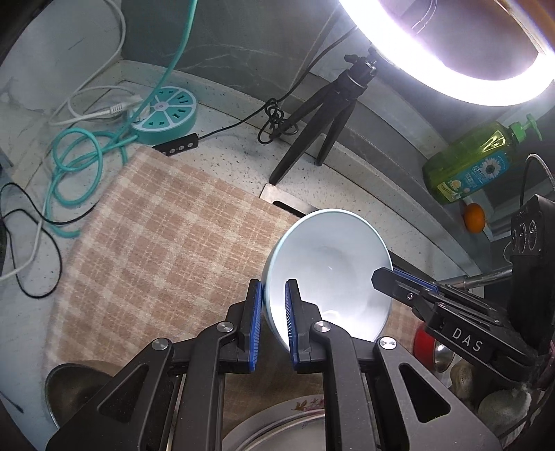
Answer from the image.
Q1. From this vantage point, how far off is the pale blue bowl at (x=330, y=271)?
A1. 16.6 cm

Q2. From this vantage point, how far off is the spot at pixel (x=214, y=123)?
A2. 31.2 cm

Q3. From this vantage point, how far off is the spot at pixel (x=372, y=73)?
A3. 15.7 cm

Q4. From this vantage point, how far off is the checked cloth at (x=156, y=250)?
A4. 19.7 cm

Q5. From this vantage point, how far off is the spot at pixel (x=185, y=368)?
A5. 6.3 cm

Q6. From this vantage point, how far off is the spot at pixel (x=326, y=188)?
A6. 34.4 cm

